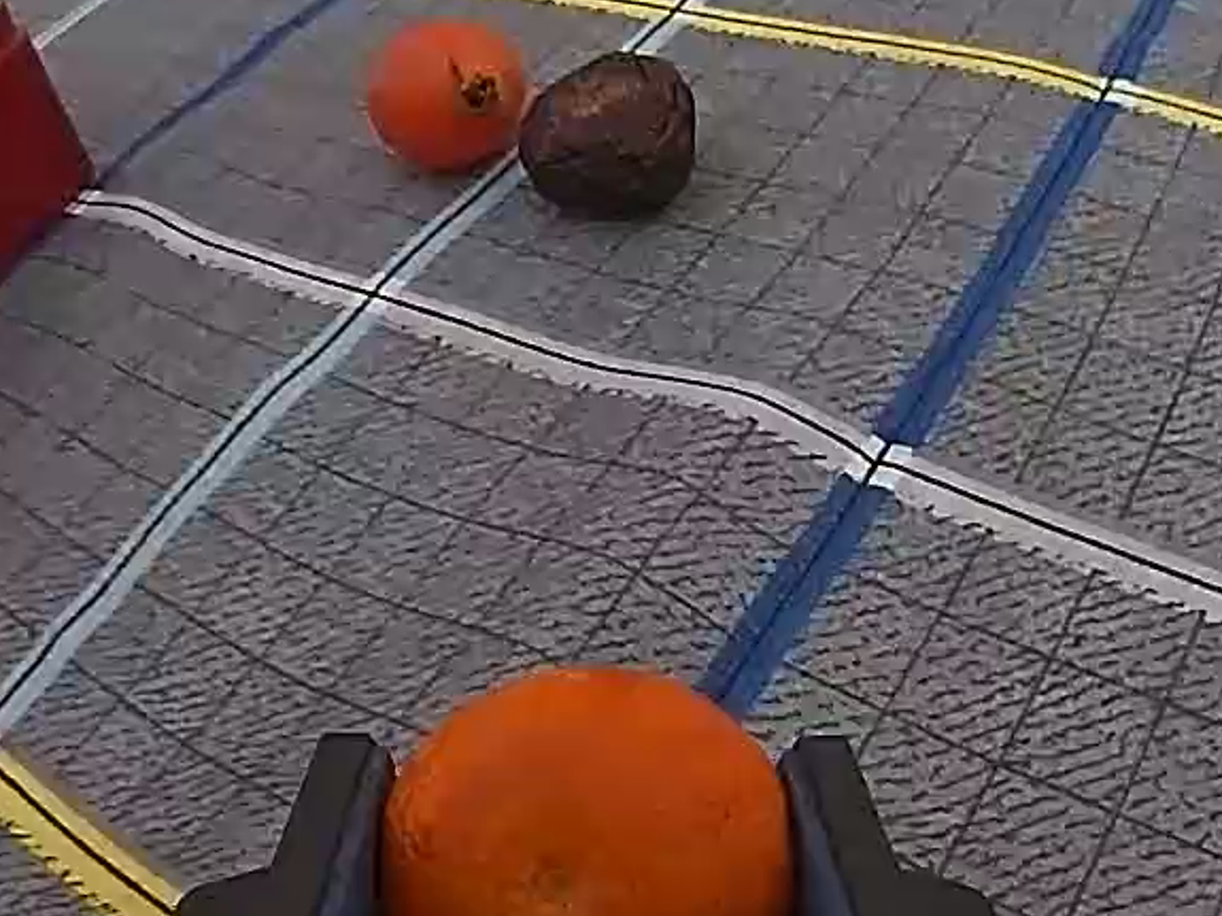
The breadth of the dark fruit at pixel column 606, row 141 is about 0.03 m.
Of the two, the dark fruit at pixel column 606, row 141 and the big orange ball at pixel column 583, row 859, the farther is the dark fruit.
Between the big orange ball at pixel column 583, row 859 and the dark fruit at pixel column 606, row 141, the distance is 0.16 m.
